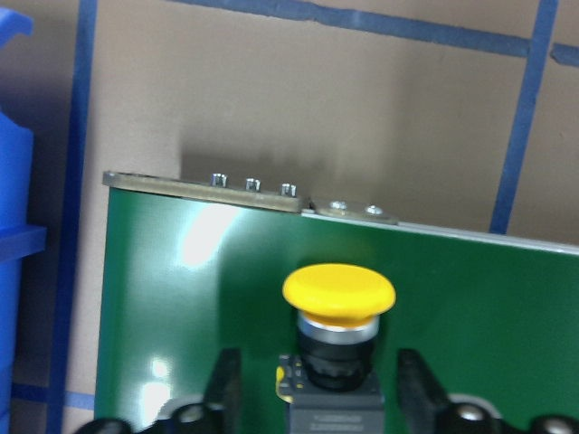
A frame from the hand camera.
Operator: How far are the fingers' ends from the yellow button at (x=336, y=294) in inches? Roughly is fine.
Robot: 1 inch away.
